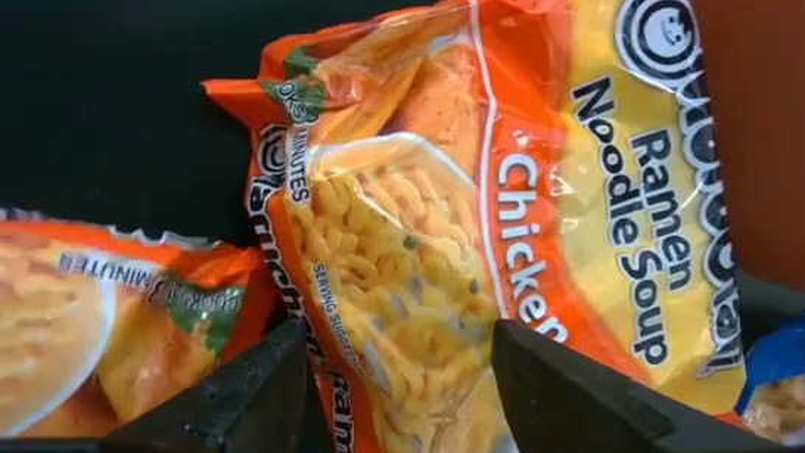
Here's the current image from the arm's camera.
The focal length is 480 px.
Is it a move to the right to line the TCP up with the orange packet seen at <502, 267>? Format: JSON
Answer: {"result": true}
